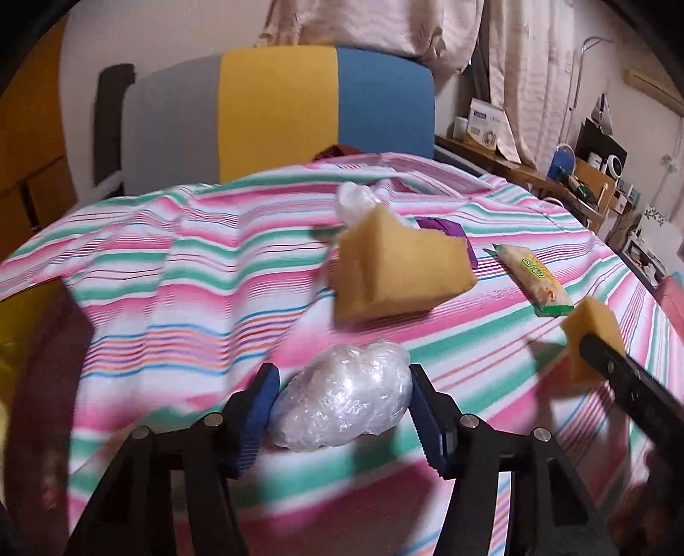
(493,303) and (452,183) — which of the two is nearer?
(493,303)

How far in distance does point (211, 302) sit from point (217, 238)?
0.091 meters

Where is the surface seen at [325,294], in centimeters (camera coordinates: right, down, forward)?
(-0.9, -0.3, 15.9)

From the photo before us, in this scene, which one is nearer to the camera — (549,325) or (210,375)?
(210,375)

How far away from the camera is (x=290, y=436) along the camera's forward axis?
83mm

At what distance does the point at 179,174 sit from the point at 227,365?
0.806 metres

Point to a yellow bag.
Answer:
(22, 342)

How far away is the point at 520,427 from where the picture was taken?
0.381 feet

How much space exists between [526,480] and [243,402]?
0.306 ft

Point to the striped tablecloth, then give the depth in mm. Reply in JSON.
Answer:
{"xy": [180, 274], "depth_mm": 179}

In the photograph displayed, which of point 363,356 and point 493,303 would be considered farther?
point 493,303

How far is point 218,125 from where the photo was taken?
60.8cm

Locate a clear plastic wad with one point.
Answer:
[342,402]

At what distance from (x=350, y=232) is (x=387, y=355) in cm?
8.6

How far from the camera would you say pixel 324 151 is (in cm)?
53.9

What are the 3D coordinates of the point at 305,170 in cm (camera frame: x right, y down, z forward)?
(-4.4, -16.7, 31.0)

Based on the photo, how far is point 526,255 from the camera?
0.235m

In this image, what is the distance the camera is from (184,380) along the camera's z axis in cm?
12.4

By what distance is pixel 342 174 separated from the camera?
31.7 centimetres

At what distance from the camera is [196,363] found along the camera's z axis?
0.136m
